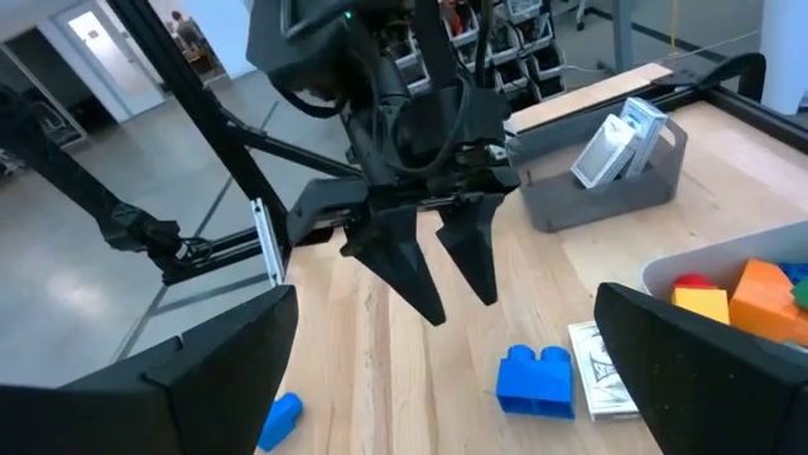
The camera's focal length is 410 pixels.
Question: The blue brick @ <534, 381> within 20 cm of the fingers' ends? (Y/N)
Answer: N

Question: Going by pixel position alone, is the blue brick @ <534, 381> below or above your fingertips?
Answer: below

